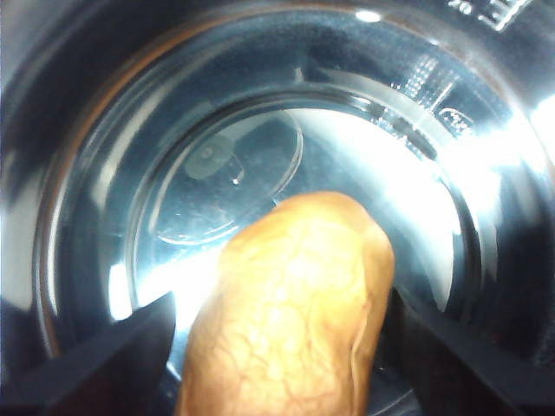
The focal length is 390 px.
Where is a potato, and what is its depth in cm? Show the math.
Pixel: (286, 329)
Edges: (211, 294), (380, 329)
Size in the image = √((380 - 211)² + (329 - 294)²) = 173 px
True size ≈ 4.1 cm
Depth = focal length · true size / size in the image = 390 · 4.1 / 173 = 9.2 cm
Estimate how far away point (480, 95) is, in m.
0.123
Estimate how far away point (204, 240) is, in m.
0.161
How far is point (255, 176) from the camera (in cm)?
16.3
